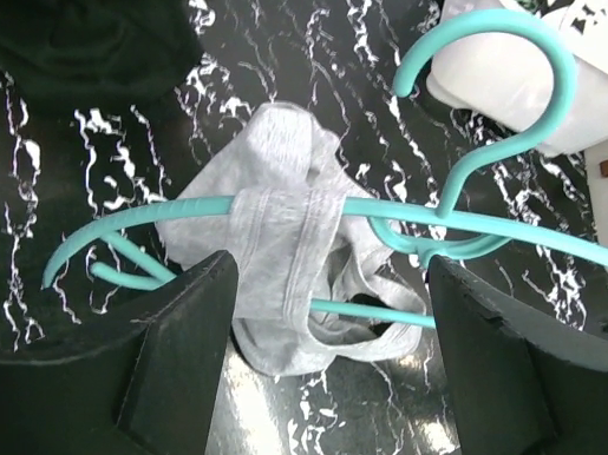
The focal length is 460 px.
Are my fingertips within 3.9 inches of the grey cloth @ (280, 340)? Write 1 for yes and 0 for no. -> 0
